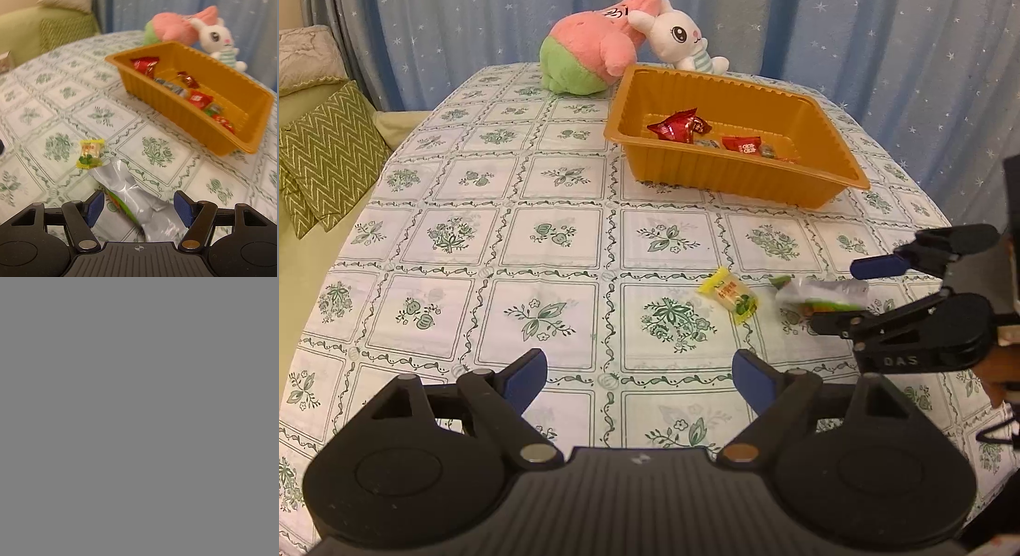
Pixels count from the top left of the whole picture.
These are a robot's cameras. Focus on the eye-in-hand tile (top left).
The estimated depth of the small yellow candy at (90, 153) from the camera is 20.2 cm.
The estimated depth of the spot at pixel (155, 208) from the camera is 15.9 cm.
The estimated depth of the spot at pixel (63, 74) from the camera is 34.7 cm.
